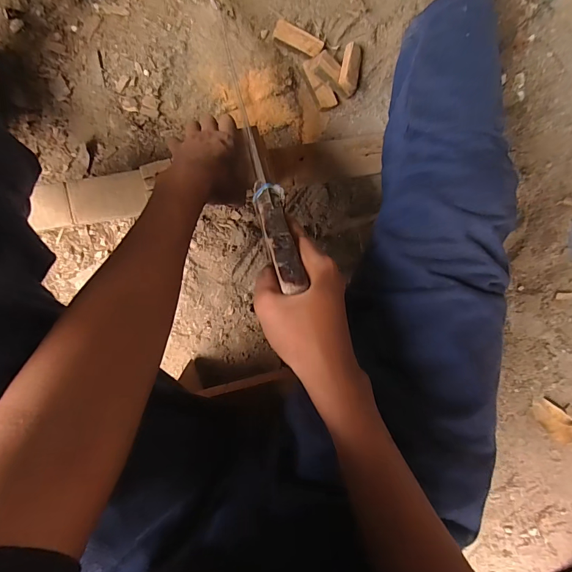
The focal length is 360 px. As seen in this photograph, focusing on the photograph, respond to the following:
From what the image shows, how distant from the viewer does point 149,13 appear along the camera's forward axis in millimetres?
484

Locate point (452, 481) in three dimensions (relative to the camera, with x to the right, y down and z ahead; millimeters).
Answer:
(139, 163, 303)

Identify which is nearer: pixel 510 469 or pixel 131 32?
pixel 131 32

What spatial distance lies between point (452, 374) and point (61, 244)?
54.8cm

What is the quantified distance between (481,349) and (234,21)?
1.712 feet

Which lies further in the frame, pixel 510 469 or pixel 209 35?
pixel 510 469

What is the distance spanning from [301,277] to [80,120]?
441mm

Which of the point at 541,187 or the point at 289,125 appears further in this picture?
the point at 541,187

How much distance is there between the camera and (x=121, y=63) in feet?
1.605

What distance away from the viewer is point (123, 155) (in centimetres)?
50.4

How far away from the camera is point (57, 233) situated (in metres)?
0.544

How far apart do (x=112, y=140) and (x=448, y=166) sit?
43.1 cm

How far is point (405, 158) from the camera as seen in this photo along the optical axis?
400 mm

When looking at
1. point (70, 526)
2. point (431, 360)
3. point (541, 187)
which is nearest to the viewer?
point (70, 526)

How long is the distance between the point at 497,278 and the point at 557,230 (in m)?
0.360

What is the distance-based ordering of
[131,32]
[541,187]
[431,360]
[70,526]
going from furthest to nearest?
[541,187] → [131,32] → [431,360] → [70,526]

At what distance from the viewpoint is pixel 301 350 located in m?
0.249

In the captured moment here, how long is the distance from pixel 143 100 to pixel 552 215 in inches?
25.25

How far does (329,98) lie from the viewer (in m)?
0.517

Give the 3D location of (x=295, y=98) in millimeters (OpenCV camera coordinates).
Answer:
(14, -271, 524)

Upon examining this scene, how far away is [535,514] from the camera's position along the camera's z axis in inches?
24.45

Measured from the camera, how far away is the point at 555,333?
61.4 centimetres

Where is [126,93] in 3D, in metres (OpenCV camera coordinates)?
(-0.216, -0.260, 0.492)
